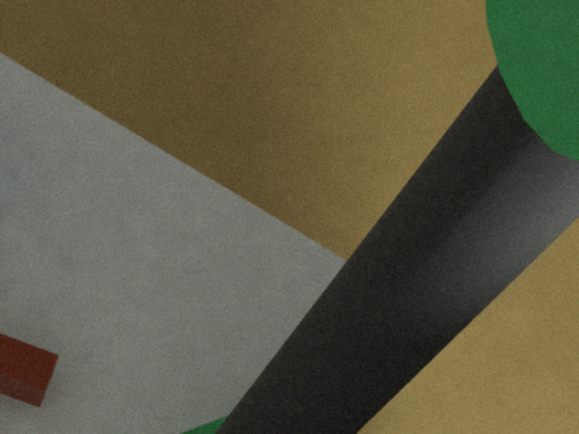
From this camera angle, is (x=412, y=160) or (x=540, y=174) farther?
(x=412, y=160)

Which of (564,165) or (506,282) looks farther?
(506,282)

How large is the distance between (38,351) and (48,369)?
1.3 centimetres

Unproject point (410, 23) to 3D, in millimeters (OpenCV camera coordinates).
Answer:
(146, -234, 2395)

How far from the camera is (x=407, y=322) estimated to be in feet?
2.408

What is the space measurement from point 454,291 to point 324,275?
1.924 feet

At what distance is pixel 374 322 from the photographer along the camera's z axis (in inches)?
29.52

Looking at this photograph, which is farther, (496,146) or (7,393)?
(7,393)

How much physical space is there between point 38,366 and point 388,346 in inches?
18.28

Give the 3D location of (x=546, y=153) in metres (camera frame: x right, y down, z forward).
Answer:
(0.076, -0.019, 0.588)

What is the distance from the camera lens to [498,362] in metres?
2.237

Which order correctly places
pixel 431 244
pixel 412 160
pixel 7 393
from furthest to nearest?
pixel 412 160, pixel 7 393, pixel 431 244

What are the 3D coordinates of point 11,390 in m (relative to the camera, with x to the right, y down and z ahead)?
(-0.168, 0.105, 1.195)

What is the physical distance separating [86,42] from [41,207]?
41.57 inches

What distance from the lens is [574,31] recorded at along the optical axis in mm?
519

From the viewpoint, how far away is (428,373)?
2213mm

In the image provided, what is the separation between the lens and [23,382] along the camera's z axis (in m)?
1.177

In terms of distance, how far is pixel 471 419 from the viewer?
2.201 meters

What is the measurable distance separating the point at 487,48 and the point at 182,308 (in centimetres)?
122.0

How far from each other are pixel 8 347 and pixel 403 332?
19.30 inches

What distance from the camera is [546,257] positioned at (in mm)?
2304

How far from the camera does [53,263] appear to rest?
1247mm

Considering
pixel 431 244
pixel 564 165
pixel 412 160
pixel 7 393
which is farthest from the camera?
pixel 412 160
